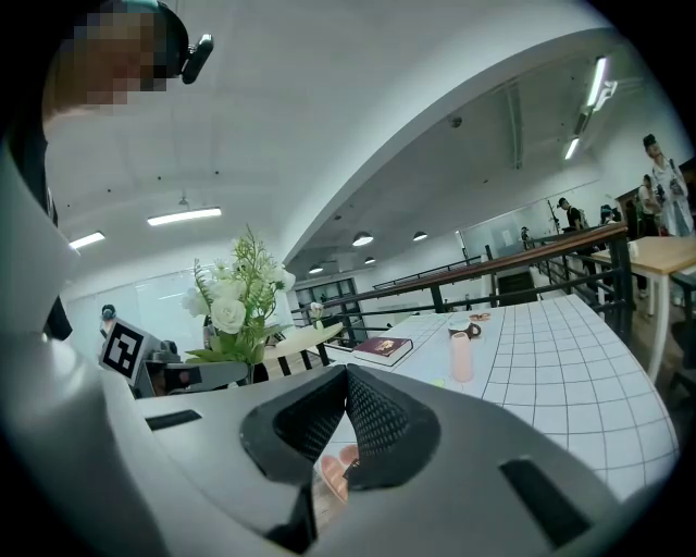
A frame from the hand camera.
the surface at x=270, y=168 distance from the vase at x=460, y=357 ... 3.52 meters
far object the surface at x=475, y=335 vs the vase at x=460, y=357 ... the surface at x=475, y=335
the surface at x=258, y=272 camera range ... 0.19 meters
distant one of the surface at x=364, y=233, the surface at x=421, y=346 ... the surface at x=364, y=233
depth reading for the surface at x=219, y=194 ... 2.56 meters
viewer distance to the surface at x=204, y=220 ... 2.73 meters
dist the surface at x=219, y=194 to the surface at x=421, y=346 ... 4.00 meters
